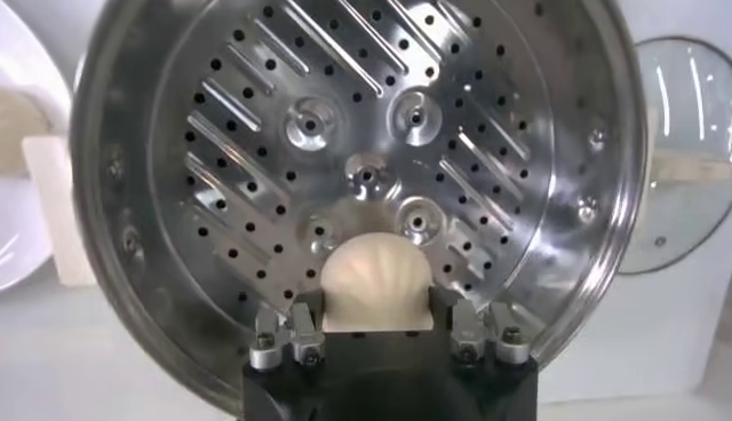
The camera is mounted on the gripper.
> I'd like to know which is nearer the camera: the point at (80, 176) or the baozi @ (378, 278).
the point at (80, 176)
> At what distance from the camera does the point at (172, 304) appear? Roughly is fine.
0.23m
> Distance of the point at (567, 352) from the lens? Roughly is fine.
0.53m
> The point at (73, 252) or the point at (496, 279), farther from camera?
the point at (496, 279)
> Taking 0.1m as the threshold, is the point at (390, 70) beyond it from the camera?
yes
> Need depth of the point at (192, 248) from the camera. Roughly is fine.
0.26m
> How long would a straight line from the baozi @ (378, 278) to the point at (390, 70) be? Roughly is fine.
0.14m
